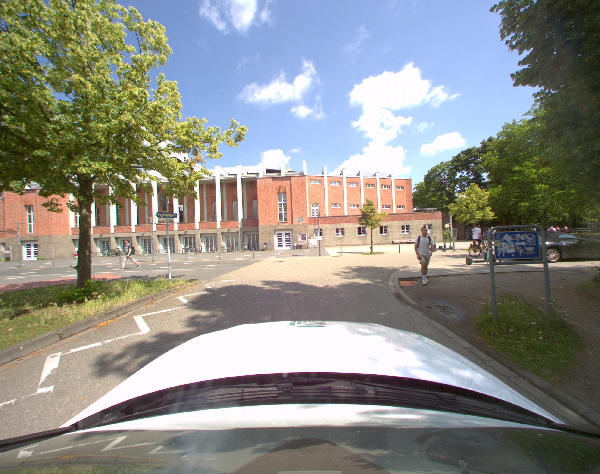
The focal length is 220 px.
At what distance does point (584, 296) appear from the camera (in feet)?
15.3

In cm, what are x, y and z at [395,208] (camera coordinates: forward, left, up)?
(3794, -1533, 450)

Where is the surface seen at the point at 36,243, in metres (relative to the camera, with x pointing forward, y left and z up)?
(28.93, 34.45, -1.02)

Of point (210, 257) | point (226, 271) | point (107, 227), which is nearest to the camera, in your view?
point (226, 271)

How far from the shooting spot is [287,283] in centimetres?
732

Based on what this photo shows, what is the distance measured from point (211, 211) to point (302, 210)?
14.2 meters

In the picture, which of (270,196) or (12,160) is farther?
(270,196)

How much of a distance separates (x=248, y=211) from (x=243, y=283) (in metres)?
26.3

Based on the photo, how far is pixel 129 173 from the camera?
511cm

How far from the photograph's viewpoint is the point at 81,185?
548 centimetres

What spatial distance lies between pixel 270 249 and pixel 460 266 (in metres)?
21.2

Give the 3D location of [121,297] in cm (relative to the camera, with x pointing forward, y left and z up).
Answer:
(512, 417, -141)

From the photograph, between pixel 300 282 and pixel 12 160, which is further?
pixel 300 282

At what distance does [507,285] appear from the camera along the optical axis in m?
5.96

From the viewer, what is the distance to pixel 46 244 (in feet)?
93.5

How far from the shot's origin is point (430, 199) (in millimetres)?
42608

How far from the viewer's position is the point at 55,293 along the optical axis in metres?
5.78

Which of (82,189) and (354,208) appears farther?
(354,208)

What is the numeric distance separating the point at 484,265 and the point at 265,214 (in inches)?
885

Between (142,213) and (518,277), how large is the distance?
40112 mm

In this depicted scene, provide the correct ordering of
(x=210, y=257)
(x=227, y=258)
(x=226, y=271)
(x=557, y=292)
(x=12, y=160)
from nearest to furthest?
(x=12, y=160)
(x=557, y=292)
(x=226, y=271)
(x=227, y=258)
(x=210, y=257)

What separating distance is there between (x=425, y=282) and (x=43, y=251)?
42718mm

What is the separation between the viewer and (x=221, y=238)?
99.1 ft
